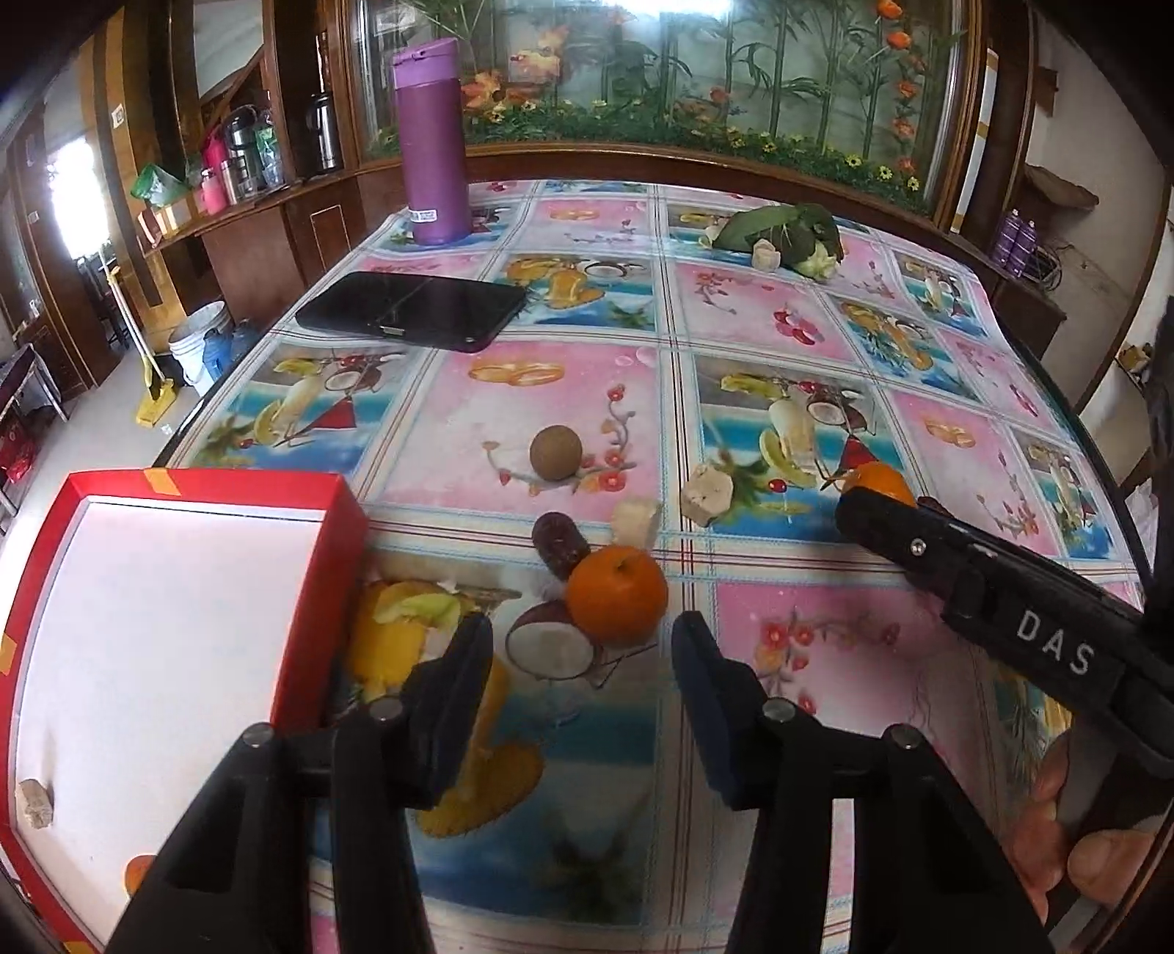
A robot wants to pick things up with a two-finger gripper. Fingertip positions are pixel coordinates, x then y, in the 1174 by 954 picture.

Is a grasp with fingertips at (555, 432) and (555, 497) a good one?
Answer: Yes

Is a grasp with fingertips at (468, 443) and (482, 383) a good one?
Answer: No

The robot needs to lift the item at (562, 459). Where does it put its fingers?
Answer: [[484, 479], [622, 445]]

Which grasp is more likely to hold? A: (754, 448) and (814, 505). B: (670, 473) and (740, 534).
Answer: B

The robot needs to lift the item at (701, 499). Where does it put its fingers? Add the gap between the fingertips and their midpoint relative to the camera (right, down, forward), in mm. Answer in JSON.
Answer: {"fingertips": [[657, 484], [750, 520]], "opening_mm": 43, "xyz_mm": [52, -1, 185]}

